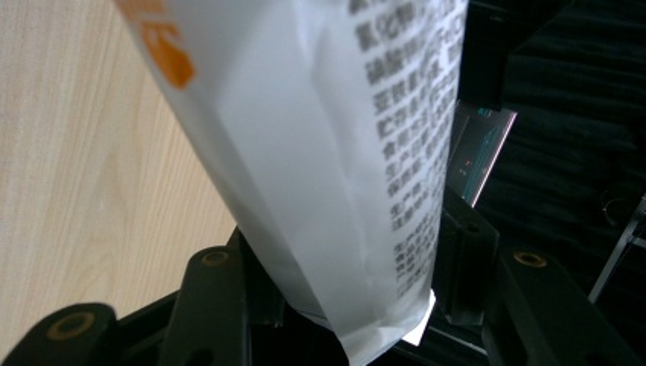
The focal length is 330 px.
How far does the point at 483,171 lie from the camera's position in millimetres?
1216

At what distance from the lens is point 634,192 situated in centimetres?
131.9

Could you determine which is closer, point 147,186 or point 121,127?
point 121,127

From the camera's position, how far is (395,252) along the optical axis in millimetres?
70

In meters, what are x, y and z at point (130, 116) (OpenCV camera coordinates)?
(-0.118, -0.040, 0.201)

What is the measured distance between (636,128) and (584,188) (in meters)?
0.286

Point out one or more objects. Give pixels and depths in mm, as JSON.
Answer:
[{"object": "printed bag", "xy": [335, 151], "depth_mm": 51}]

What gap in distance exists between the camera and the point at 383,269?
7.1 cm

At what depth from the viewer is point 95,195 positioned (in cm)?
19.8

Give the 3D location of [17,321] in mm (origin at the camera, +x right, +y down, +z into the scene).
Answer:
(-168, 76, 182)

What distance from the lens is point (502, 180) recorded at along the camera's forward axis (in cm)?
141.7

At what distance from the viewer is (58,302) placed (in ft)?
0.666

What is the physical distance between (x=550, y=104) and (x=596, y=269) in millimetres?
718

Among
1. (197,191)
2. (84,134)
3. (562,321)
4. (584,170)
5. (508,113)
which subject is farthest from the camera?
(584,170)

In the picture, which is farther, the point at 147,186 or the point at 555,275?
the point at 147,186

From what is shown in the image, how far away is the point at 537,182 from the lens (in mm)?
1389

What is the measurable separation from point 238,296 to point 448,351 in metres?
1.725

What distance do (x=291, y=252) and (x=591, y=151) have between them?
5.520 feet
